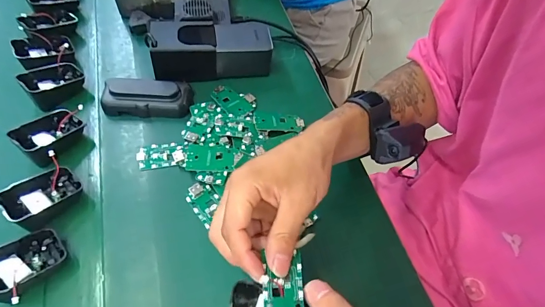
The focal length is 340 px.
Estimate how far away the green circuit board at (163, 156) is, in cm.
39.2
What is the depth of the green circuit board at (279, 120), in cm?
42.7
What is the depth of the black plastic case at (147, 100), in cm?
42.6
